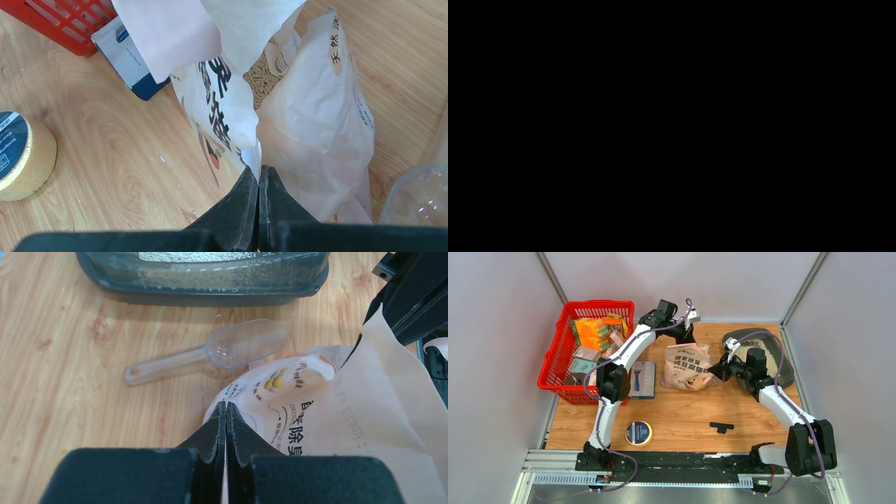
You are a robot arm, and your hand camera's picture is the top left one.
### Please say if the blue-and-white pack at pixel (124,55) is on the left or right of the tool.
In this image, the blue-and-white pack at pixel (124,55) sits on the gripper's left.

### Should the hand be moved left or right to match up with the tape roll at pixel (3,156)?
To line up with the tape roll at pixel (3,156), the gripper must shift left.

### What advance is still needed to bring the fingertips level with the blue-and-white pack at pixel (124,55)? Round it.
For the fingertips to be even with the blue-and-white pack at pixel (124,55), the arm must advance 24 centimetres.

